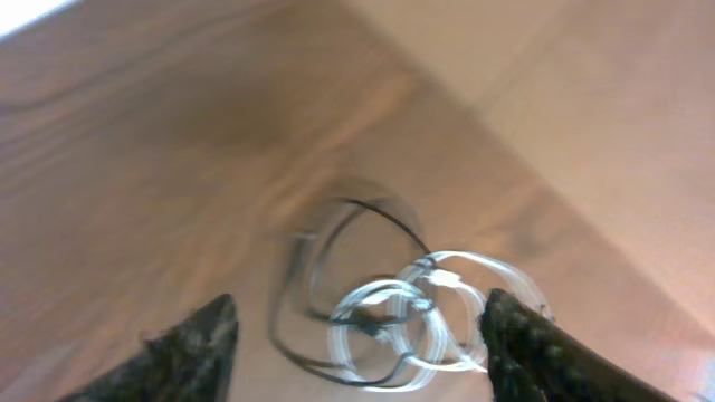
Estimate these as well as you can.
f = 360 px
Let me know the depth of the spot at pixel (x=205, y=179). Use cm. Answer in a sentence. In this image, the depth of the spot at pixel (x=205, y=179) is roughly 37.5 centimeters.
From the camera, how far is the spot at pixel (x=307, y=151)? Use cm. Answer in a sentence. The spot at pixel (x=307, y=151) has a depth from the camera of 40.2 centimeters.
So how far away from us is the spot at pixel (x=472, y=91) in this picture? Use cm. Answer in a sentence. The range from the camera to the spot at pixel (x=472, y=91) is 43.0 centimeters.
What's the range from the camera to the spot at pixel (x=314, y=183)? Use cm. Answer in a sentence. Measured from the camera, the spot at pixel (x=314, y=183) is 39.2 centimeters away.
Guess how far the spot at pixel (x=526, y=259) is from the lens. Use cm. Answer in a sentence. The spot at pixel (x=526, y=259) has a depth from the camera of 40.3 centimeters.
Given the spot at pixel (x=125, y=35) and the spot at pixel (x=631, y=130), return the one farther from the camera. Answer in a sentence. Of the two, the spot at pixel (x=125, y=35) and the spot at pixel (x=631, y=130), the farther is the spot at pixel (x=125, y=35).
